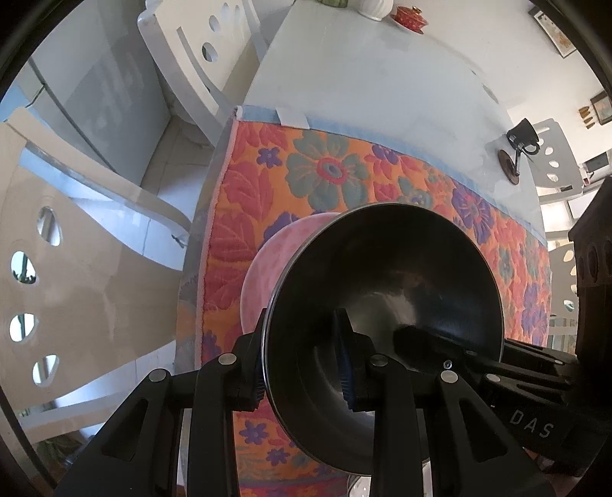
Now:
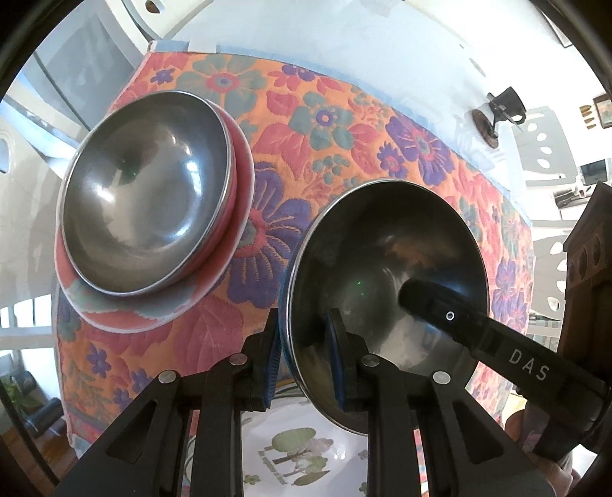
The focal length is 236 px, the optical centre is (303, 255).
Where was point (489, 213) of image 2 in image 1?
[517, 251]
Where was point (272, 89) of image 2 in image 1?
[376, 179]
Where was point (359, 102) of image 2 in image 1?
[431, 180]
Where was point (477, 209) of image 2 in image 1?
[510, 251]
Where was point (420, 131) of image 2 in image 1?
[471, 195]
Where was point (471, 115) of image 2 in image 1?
[497, 157]
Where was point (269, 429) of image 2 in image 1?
hidden
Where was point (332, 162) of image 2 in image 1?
hidden
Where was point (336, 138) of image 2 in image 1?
hidden
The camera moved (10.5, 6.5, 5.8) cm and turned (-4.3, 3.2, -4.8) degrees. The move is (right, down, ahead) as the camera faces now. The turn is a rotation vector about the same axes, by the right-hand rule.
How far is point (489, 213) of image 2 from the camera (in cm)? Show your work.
Match in image 1: (517, 251)
Lens distortion: too large to triangulate
Depth ~ 27.0 cm
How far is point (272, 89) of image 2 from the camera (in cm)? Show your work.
Match in image 1: (376, 179)
Lens distortion: too large to triangulate
Depth ~ 19.1 cm
